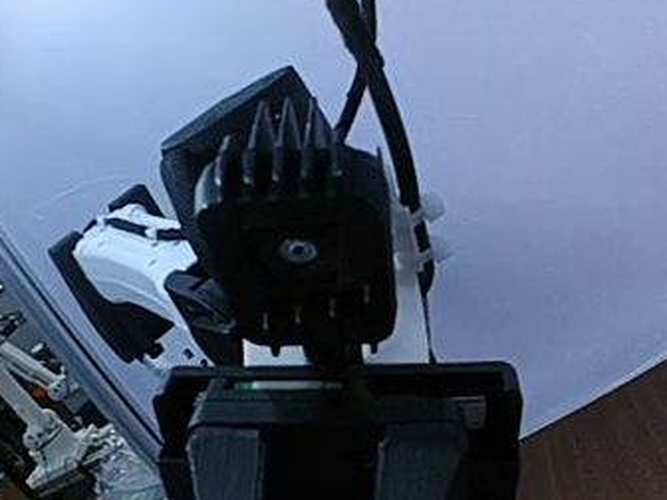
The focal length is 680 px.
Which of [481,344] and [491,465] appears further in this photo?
[481,344]

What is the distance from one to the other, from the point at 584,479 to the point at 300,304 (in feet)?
1.812

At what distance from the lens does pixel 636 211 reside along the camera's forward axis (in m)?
0.666

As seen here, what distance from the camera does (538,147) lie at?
2.132 feet

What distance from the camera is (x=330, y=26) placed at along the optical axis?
618 millimetres

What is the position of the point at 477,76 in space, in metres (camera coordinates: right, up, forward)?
(0.141, 0.167, 0.629)

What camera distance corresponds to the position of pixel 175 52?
24.83 inches

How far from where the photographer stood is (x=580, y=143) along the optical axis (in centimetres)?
64.7

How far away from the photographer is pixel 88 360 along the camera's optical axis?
744mm

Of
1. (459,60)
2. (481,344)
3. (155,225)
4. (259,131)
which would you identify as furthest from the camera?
(481,344)

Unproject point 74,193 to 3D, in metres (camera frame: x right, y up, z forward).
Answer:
(-0.277, 0.061, 0.683)

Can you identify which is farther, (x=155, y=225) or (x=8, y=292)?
(x=8, y=292)

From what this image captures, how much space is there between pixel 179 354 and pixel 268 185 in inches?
16.52

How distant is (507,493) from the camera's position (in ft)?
0.611

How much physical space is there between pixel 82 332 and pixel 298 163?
0.689 m

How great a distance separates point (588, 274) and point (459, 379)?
0.568 m

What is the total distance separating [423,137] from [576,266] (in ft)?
0.710

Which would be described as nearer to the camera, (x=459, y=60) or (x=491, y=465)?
(x=491, y=465)

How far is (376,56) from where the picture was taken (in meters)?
0.135

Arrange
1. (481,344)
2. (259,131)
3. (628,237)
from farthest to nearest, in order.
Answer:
(481,344) > (628,237) > (259,131)

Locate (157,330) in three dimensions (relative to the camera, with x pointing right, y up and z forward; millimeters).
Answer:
(-136, -63, 510)

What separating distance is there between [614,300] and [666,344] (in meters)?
0.091

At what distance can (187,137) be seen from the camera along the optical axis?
0.748 feet
